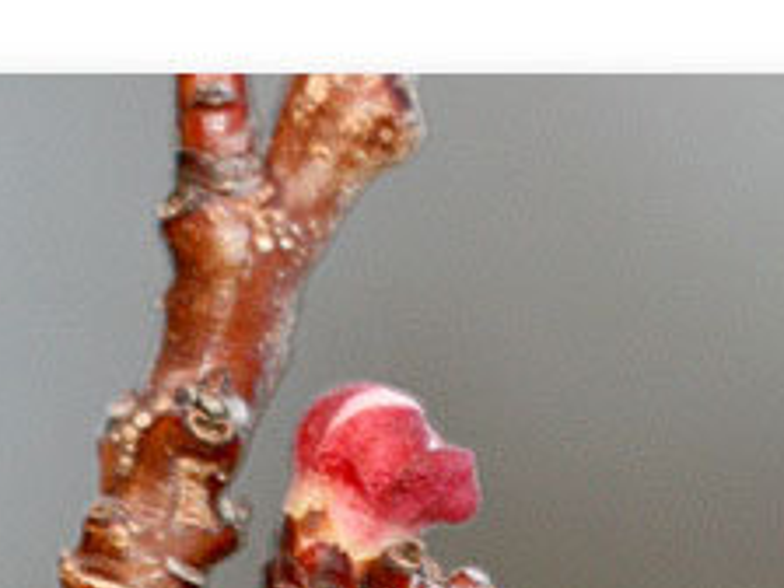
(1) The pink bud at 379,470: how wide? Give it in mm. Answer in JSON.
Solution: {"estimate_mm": 12}
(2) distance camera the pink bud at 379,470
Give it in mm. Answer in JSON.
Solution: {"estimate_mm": 221}
